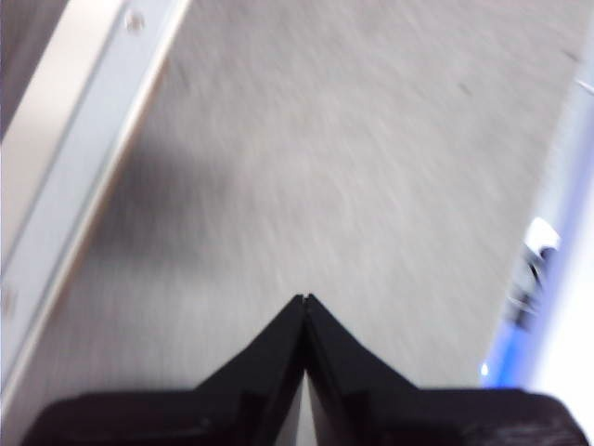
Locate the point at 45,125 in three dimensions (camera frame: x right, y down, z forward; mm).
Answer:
(-101, -38, 166)

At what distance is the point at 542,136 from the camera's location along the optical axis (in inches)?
10.16

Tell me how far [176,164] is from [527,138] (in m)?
0.20

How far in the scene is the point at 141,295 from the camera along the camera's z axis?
21.4 cm

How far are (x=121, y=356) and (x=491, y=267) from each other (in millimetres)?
209

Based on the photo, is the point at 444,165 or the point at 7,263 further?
the point at 444,165

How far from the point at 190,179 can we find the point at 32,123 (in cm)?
7.4

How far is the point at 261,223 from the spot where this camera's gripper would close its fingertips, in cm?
10.9

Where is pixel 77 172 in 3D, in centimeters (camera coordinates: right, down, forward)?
(-9.2, -2.1, 17.3)

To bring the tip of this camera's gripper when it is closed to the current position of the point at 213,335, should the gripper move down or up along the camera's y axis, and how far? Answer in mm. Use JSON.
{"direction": "down", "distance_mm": 29}

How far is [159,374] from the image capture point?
0.705 feet

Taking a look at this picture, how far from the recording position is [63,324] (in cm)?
20.7

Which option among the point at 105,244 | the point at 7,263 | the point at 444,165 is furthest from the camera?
the point at 444,165

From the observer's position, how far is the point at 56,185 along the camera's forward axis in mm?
169

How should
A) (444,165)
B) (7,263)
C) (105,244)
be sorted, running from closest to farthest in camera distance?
(7,263) < (105,244) < (444,165)

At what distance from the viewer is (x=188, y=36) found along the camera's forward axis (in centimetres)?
22.0

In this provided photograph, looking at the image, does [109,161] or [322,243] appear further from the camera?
[322,243]

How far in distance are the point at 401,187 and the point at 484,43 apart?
0.334ft

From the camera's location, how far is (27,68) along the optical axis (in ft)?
0.67

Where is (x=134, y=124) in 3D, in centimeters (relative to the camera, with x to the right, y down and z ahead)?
(-8.6, -5.0, 21.5)

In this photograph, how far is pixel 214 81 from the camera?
0.730 feet

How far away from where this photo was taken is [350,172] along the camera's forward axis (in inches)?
9.26

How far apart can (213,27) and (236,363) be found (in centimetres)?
19.1

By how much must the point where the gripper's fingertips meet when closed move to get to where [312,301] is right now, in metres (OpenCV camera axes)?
(0.001, -0.007, 0.000)

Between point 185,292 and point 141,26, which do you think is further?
point 185,292

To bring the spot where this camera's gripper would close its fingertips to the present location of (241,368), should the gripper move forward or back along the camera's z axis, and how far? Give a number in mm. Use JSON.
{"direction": "back", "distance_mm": 36}

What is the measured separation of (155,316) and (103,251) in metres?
0.04
